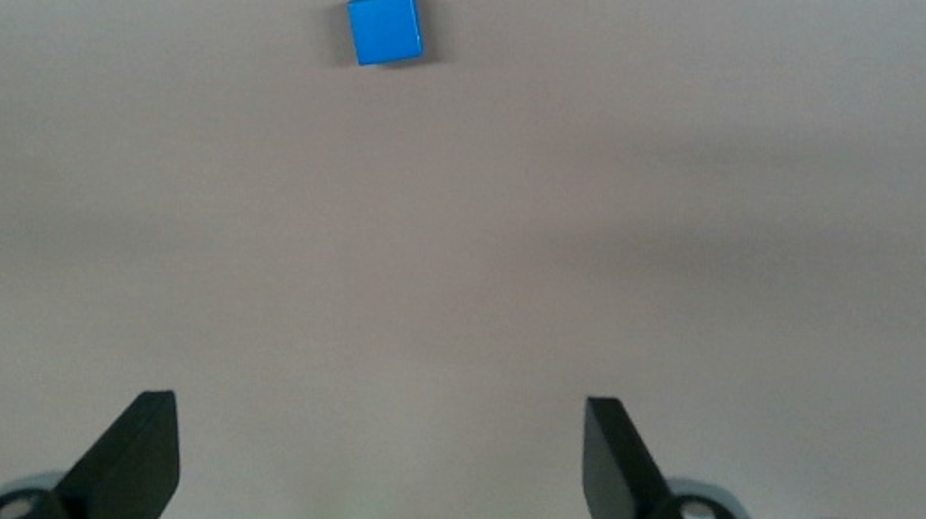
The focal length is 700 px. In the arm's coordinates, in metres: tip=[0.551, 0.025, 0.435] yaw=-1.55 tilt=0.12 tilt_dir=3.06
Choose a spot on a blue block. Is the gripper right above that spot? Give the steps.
Blue block: at (384, 22)
Where the gripper would land: (422, 112)
Offset right in the image ≈ -0.026 m
Offset up in the image ≈ 0.078 m
Image right, in the arm's axes = (cos(yaw), sin(yaw)) = (cos(-1.55), sin(-1.55)) = (0.021, -1.000)
Image up, in the arm's axes = (-sin(yaw), cos(yaw)) = (1.000, 0.021)
Move = offset right × image right + offset up × image up = -0.026 × (0.021, -1.000) + 0.078 × (1.000, 0.021) = (0.077, 0.028) m
New position = tip + move = (0.551, 0.025) + (0.077, 0.028) = (0.628, 0.053) m
Distance to move = √(0.077² + 0.028²) = 0.082 m
Lined up (within 0.02 m)? 0.082 ≥ 0.02, so no
